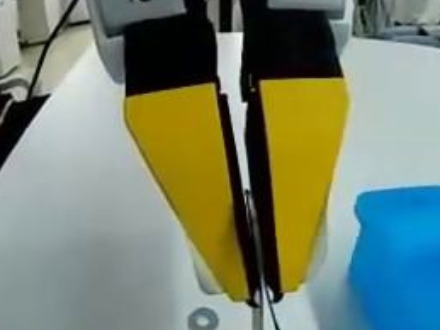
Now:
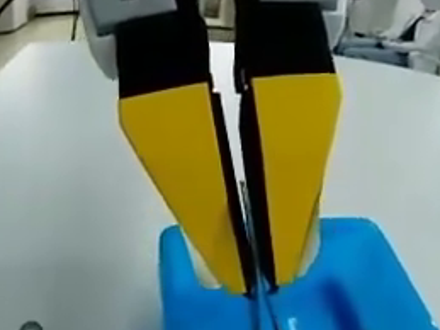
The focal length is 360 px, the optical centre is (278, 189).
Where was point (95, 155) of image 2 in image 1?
hidden
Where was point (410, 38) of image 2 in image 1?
out of view
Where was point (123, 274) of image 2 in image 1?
hidden
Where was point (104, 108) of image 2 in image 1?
hidden
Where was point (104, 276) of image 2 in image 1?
hidden
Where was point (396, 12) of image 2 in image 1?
out of view
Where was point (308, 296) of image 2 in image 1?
out of view
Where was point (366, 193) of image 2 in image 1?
out of view
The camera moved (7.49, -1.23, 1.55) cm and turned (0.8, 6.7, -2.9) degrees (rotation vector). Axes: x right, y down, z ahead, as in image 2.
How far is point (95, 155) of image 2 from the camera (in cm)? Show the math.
Same point in image 1: hidden, so can't triangulate
Depth ≈ 28.9 cm
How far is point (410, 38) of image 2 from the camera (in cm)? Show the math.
Same point in image 1: out of view, so can't triangulate
Depth ≈ 216.5 cm
